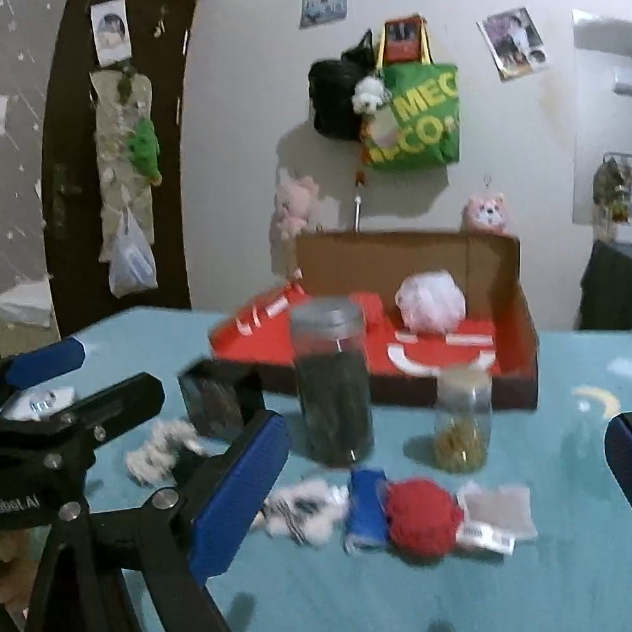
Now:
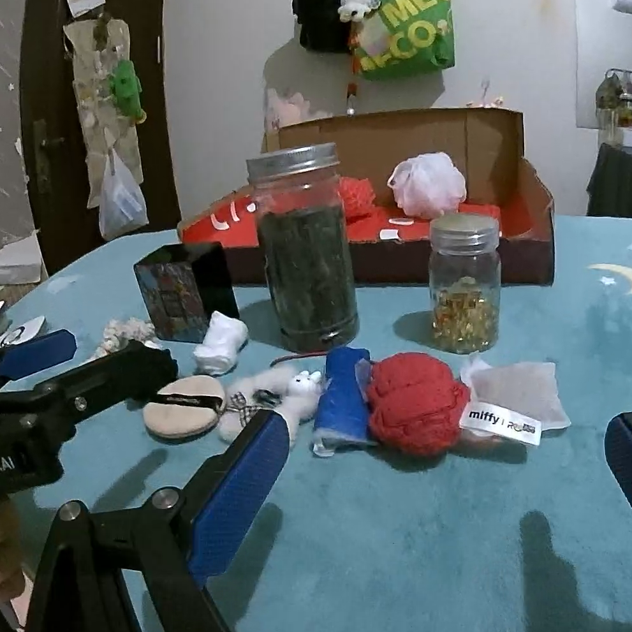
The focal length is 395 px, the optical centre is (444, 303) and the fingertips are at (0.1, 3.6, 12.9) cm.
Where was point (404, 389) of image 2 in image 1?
[415, 510]
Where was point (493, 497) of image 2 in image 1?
[478, 587]
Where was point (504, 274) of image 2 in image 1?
[495, 402]
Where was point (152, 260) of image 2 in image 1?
[195, 373]
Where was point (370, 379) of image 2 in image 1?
[388, 497]
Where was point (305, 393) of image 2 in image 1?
[337, 505]
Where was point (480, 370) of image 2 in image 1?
[472, 493]
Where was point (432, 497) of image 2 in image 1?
[434, 585]
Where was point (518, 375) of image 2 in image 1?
[500, 498]
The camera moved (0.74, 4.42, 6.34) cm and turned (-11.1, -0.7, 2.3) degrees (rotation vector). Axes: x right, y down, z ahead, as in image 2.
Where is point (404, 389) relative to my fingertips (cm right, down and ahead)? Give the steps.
Match in image 1: (415, 510)
Lens distortion: too large to triangulate
Depth: about 16.6 cm
Right of the camera = (x - centre x) * depth / focal length = (404 - 444) * 16.6 / 395 = -1.7 cm
Down from the camera = (y - centre y) * depth / focal length = (389 - 303) * 16.6 / 395 = 3.6 cm
From the fingertips = (right, down, depth) - fingertips = (-1.7, 3.6, 16.6) - (0.1, 3.6, 12.9) = (-1.8, 0.0, 3.7) cm
If I closed now, would that point be between the fingertips? no
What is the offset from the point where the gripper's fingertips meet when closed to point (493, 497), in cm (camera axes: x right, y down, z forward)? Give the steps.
Match in image 1: (478, 587)
Lens distortion: too large to triangulate
Depth: about 14.6 cm
Right of the camera: about 2.0 cm
Down from the camera: about 7.9 cm
From the fingertips = (right, down, depth) - fingertips = (2.0, 7.9, 14.6) - (0.1, 3.6, 12.9) = (1.9, 4.3, 1.7) cm
If I closed now, would that point be between the fingertips? no
